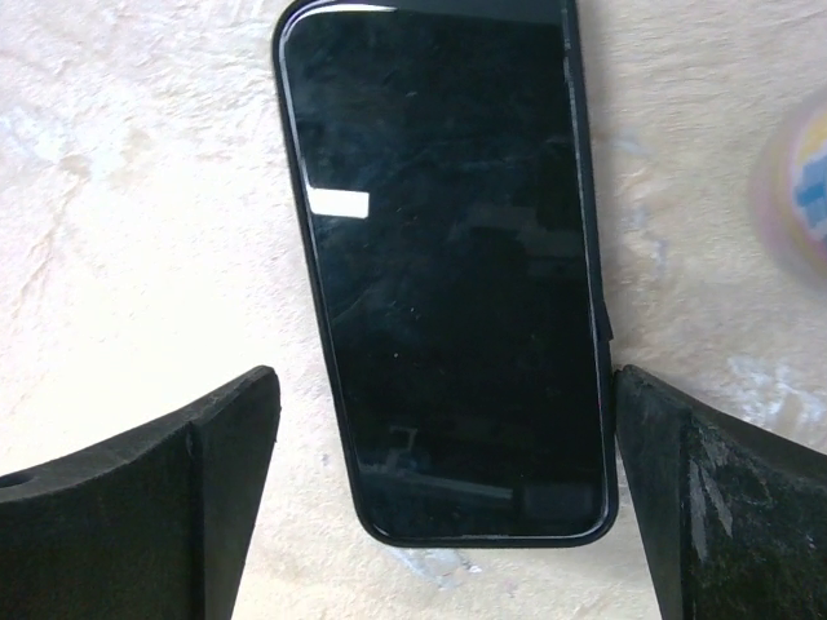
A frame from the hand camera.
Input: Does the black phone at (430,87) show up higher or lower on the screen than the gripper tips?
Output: Higher.
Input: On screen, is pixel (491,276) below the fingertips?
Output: No.
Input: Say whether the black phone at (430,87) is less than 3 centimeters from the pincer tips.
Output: No.
